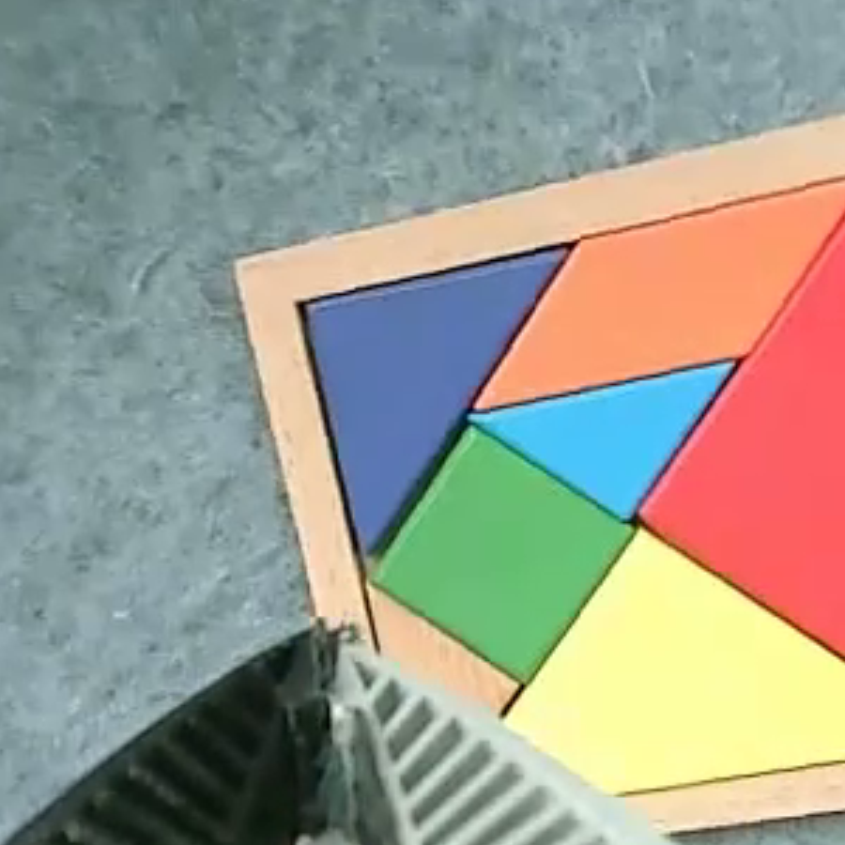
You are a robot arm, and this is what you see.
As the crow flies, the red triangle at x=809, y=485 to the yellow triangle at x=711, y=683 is 4.0cm.
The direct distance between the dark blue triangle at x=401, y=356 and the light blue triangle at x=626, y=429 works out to 4.2cm.
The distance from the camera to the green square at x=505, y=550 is 23.1cm.
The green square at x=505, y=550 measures 3.5cm across.
